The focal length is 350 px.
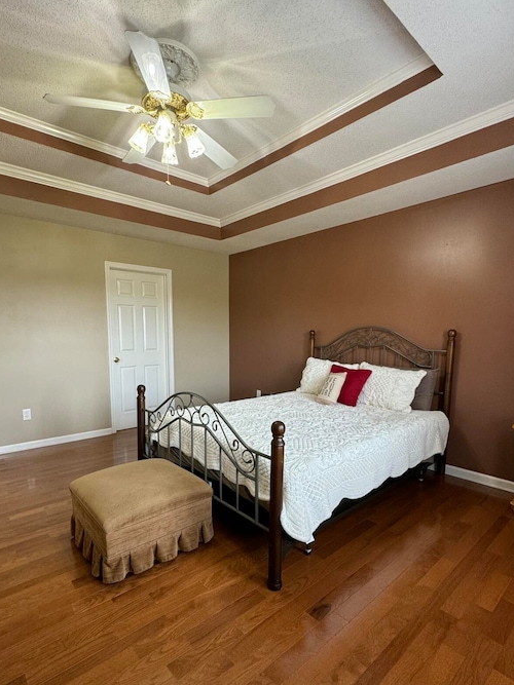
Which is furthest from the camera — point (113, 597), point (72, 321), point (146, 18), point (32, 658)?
point (72, 321)

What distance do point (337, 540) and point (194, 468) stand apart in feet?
3.53

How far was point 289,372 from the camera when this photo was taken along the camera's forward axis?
15.5 feet

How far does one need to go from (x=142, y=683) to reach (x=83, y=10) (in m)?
3.00

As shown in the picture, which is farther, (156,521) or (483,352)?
(483,352)

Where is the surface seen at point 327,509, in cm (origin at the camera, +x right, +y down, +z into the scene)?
(39, 94, 189)

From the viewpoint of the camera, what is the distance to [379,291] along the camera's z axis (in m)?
3.80

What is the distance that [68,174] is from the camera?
3254 millimetres

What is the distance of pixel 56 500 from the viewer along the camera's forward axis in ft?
8.54

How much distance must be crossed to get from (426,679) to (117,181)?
405cm

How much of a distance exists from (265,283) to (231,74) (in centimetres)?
286

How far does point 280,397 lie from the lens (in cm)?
358

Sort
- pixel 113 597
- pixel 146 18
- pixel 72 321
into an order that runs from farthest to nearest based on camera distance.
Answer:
pixel 72 321 → pixel 146 18 → pixel 113 597

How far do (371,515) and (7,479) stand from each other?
311 centimetres

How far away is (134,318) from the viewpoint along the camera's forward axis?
462 cm

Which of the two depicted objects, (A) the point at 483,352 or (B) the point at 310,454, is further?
(A) the point at 483,352

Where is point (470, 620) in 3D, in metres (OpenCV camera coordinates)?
(0.99, 1.30, 1.55)

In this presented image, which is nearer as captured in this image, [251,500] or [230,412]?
[251,500]

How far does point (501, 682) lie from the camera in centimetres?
126

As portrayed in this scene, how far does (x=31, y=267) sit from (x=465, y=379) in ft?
14.7

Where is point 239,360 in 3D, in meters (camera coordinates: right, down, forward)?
(-0.29, 0.32, 5.49)

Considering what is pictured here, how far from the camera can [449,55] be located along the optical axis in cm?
203

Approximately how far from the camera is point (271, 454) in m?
1.68
